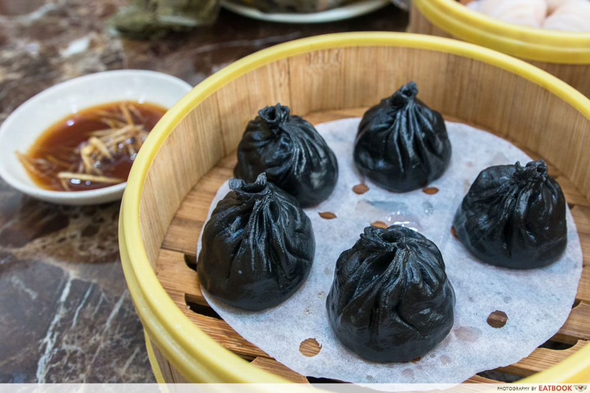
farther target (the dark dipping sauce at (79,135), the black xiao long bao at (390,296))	The dark dipping sauce
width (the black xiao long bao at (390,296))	4.7 centimetres
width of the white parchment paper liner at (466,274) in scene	14.4 centimetres
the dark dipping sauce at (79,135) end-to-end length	7.8 centimetres
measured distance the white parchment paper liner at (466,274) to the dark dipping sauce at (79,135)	22.4 centimetres
